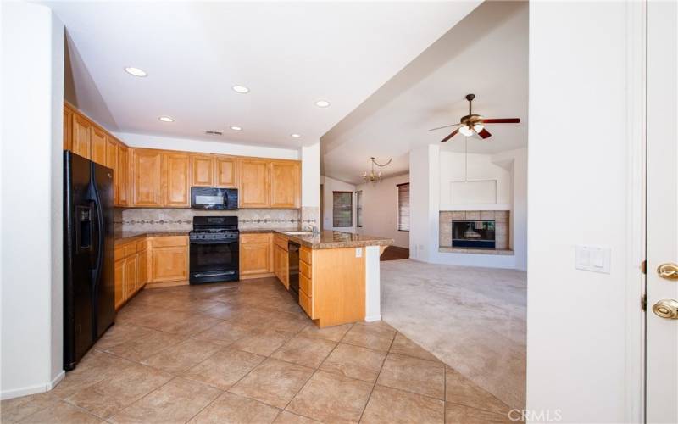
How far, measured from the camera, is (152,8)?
64.4 inches

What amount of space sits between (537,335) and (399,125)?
13.5 feet

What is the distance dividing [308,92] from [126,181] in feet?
10.9

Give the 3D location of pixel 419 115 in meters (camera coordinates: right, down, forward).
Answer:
(1.33, -1.59, 4.20)

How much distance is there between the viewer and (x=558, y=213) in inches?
43.2

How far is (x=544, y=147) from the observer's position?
113 cm

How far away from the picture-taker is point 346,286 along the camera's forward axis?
271 centimetres

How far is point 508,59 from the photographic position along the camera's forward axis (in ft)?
8.57

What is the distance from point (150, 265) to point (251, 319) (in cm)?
222

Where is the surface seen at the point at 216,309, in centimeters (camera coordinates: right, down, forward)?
(-150, 120, 312)

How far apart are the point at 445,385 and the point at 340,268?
1316 mm

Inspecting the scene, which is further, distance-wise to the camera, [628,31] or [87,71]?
[87,71]

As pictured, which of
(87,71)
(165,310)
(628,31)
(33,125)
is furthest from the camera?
(165,310)

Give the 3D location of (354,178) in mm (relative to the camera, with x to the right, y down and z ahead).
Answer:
(602, -1285, 9773)

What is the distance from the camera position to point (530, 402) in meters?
1.21

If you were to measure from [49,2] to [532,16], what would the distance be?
2.85 metres

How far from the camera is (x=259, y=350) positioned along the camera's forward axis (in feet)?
7.29

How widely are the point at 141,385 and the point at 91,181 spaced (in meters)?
1.72

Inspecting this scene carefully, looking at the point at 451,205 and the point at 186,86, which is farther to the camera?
the point at 451,205

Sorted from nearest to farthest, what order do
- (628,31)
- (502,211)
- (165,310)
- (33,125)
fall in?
(628,31) → (33,125) → (165,310) → (502,211)

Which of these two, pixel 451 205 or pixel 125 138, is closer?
pixel 125 138

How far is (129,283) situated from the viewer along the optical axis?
3.32 meters

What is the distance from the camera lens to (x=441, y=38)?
2305 millimetres
